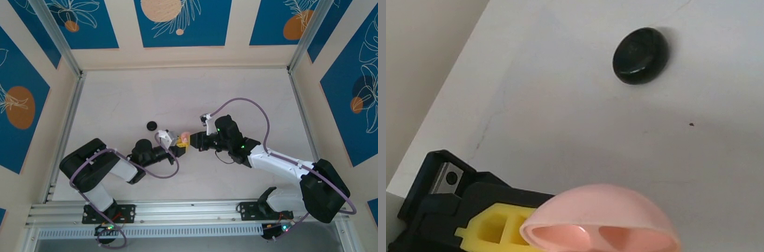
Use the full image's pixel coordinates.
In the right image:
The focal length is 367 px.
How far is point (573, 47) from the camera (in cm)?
38.9
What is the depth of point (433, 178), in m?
0.16
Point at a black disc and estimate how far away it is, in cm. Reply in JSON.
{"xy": [642, 54], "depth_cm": 29.3}
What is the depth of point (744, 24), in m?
0.26
